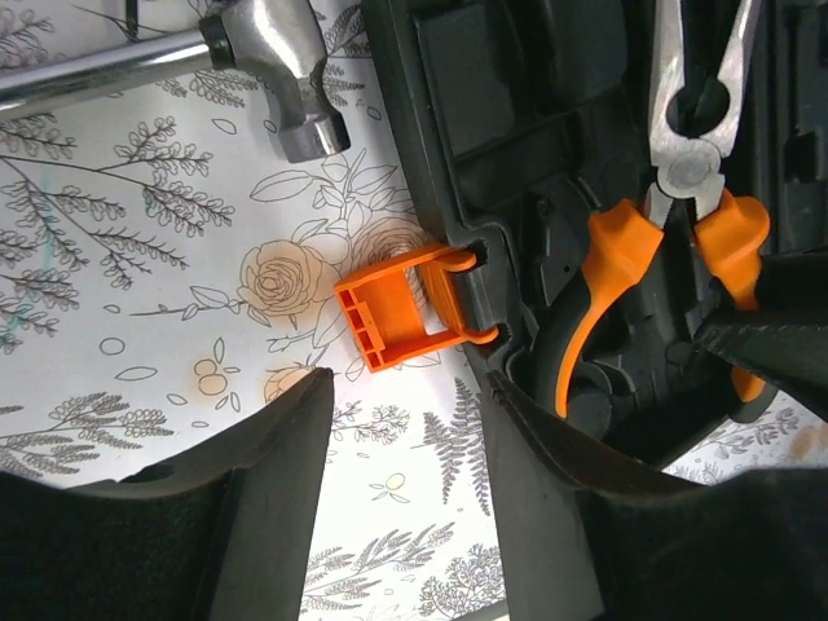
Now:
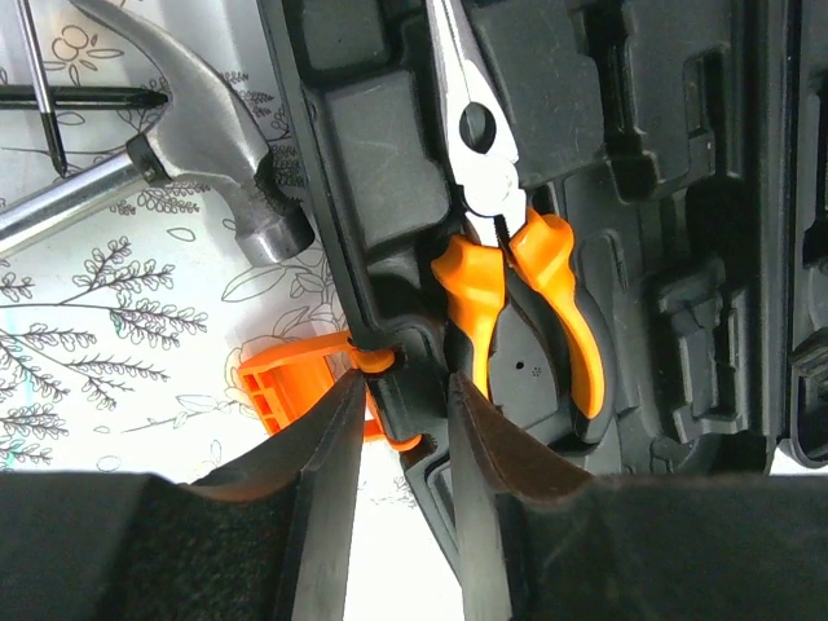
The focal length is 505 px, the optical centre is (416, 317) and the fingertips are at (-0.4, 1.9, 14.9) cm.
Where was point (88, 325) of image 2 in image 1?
[120, 198]
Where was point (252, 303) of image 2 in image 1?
[277, 206]
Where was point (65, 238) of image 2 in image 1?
[115, 105]
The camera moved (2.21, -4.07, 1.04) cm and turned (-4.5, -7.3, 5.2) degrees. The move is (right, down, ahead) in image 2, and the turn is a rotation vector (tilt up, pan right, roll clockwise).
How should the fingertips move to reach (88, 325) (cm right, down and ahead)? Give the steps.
In image 1: (120, 198)
Lens distortion: small
With the camera's turn undone = (120, 198) rotated by (4.5, 7.3, -5.2) degrees = (186, 188)
Parallax in y = 188 - 325 = -137 px
Pixels from centre = 188 - 317 = -129 px
Depth = (focal length * move down - pixels from centre * move ahead) / parallax = (505 * (-4.07) - (-129) * 1.04) / (-137) = (-2055.35 - (-134.16)) / (-137) = -1921.19 / (-137) = 14.0 cm
Right of the camera = (x - centre x) * depth / focal length = (88 - 416) * 14.0 / 505 = -9.1 cm
Down from the camera = (y - centre y) * depth / focal length = (325 - 317) * 14.0 / 505 = 0.2 cm
From the fingertips = (right, down, depth) - fingertips = (-9.1, 0.2, 14.0) - (-0.4, 1.9, 14.9) = (-8.7, -1.7, -0.9) cm
Between the fingers? no
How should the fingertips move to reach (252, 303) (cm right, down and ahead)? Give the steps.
In image 1: (277, 206)
Lens distortion: small
With the camera's turn undone = (277, 206) rotated by (4.5, 7.3, -5.2) degrees = (331, 178)
Parallax in y = 178 - 303 = -125 px
Pixels from centre = 178 - 317 = -139 px
Depth = (focal length * move down - pixels from centre * move ahead) / parallax = (505 * (-4.07) - (-139) * 1.04) / (-125) = (-2055.35 - (-144.56)) / (-125) = -1910.79 / (-125) = 15.3 cm
Right of the camera = (x - centre x) * depth / focal length = (252 - 416) * 15.3 / 505 = -5.0 cm
Down from the camera = (y - centre y) * depth / focal length = (303 - 317) * 15.3 / 505 = -0.4 cm
From the fingertips = (right, down, depth) - fingertips = (-5.0, -0.4, 15.3) - (-0.4, 1.9, 14.9) = (-4.6, -2.3, 0.4) cm
Between the fingers? no
